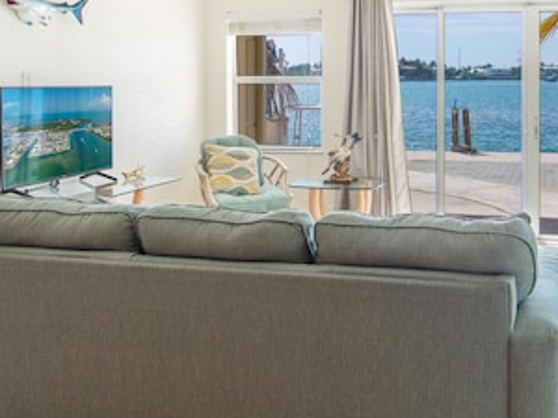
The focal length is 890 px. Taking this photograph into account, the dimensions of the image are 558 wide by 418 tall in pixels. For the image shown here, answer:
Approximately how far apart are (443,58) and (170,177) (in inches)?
101

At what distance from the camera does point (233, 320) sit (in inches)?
103

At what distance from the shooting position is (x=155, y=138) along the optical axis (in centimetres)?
699

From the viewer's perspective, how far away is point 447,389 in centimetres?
245

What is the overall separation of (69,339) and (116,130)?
3.73 m

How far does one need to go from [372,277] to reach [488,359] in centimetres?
37

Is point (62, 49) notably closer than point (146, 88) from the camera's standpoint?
Yes

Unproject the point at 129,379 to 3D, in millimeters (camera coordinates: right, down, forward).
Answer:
(-454, 516, 2717)

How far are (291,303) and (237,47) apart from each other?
5.74 metres

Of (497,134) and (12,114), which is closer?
(12,114)

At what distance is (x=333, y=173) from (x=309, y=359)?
173 inches

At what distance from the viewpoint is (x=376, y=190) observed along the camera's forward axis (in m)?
7.38

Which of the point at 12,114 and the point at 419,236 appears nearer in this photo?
the point at 419,236

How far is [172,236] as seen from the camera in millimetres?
2700

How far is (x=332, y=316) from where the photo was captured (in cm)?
253

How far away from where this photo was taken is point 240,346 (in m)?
2.61

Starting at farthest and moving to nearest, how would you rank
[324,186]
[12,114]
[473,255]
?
1. [324,186]
2. [12,114]
3. [473,255]

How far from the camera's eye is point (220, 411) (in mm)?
2649

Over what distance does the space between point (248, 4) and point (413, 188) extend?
7.24 ft

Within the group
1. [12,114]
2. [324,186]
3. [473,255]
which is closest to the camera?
[473,255]

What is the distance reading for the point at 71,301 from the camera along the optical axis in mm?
2744

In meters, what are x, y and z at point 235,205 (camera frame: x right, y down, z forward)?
(-0.32, -0.03, 6.38)

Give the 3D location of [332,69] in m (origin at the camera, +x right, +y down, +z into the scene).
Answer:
(0.46, -1.21, 7.62)
